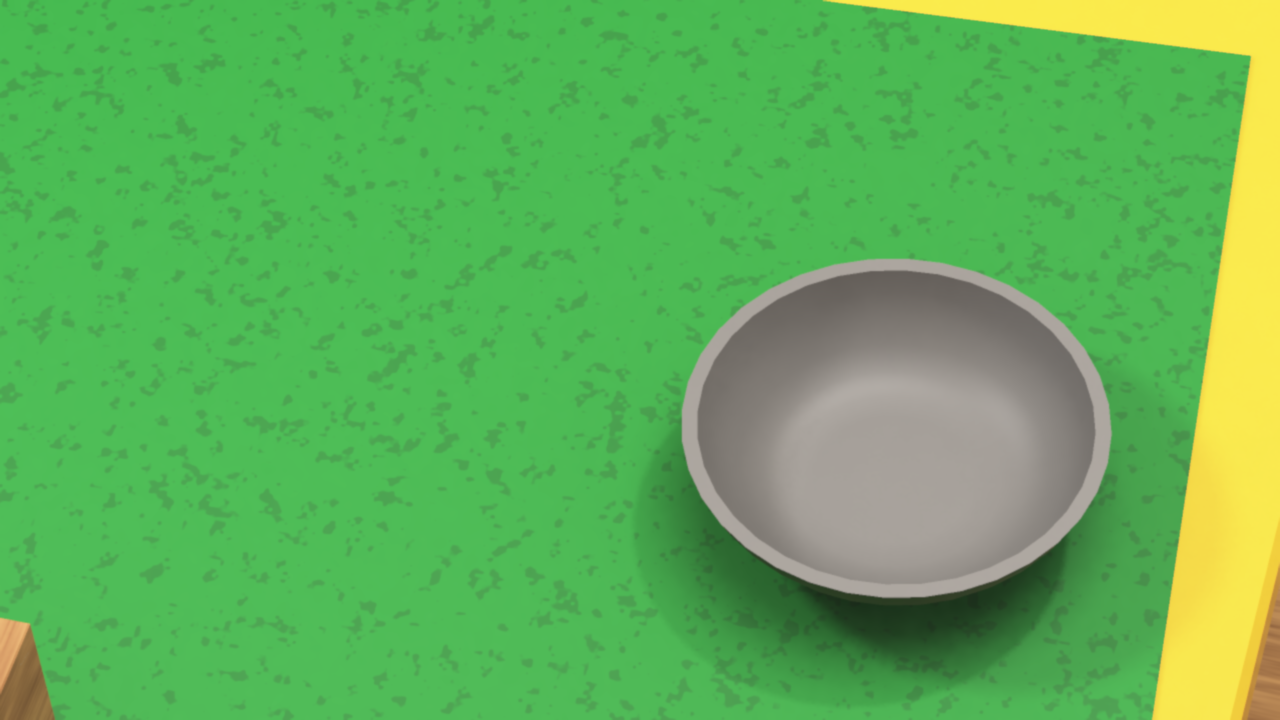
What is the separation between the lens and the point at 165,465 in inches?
30.35

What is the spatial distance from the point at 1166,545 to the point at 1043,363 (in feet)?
0.140

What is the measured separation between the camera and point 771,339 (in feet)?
2.514

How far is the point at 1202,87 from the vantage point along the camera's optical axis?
2.710 feet

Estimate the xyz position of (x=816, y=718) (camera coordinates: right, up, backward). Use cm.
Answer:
(3.3, -6.7, -72.9)

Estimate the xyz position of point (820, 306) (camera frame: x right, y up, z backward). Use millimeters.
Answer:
(35, 11, -769)

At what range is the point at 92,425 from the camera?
30.62 inches

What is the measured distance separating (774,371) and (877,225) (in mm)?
53

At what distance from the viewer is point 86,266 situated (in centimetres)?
80.4

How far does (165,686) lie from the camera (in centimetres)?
73.8

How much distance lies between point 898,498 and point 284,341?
130mm

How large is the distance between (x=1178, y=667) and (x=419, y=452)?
0.154m

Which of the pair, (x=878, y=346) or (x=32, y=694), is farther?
(x=878, y=346)

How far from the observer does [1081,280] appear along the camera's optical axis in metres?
0.794

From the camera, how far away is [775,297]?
765mm

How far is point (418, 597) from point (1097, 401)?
0.443ft

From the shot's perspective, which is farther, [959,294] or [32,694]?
[959,294]

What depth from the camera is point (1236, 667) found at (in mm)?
735

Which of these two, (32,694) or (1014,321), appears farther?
(1014,321)

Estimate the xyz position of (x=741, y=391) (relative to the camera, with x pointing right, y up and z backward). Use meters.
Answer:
(0.020, -0.006, -0.762)

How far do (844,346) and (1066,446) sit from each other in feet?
0.166
